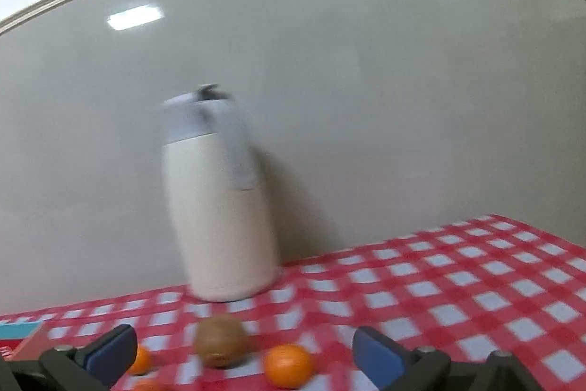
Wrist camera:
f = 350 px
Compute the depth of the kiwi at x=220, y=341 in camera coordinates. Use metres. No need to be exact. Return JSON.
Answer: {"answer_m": 0.30}
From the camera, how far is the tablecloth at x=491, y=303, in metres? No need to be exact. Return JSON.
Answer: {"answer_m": 0.29}
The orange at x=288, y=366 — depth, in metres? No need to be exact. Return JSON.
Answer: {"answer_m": 0.25}
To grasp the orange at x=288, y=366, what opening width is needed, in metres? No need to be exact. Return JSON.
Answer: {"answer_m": 0.04}
